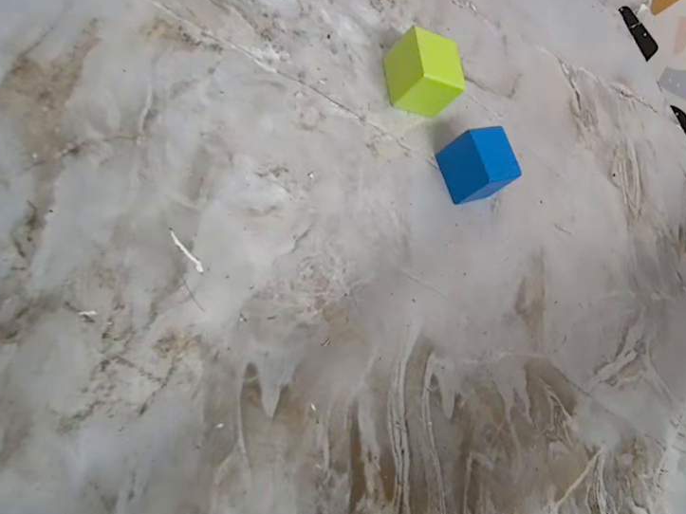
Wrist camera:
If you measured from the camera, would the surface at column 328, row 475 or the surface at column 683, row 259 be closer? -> the surface at column 328, row 475
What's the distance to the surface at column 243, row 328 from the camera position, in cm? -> 26.5 cm
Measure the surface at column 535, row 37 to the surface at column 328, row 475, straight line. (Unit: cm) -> 34.6 cm
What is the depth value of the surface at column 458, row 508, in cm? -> 28.8 cm
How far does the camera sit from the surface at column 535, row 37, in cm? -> 46.7 cm
